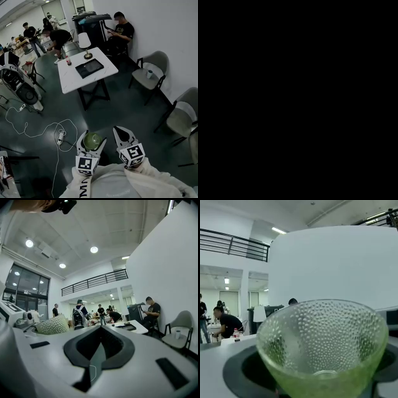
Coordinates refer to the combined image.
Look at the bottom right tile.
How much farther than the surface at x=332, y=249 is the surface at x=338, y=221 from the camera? 2.98 m
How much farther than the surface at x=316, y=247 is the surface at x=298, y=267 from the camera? 0.44 m
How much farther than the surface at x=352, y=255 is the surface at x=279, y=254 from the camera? 1.83 m
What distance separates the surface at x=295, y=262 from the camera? 2.39 m
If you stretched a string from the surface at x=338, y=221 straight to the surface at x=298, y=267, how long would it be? 5.22 m
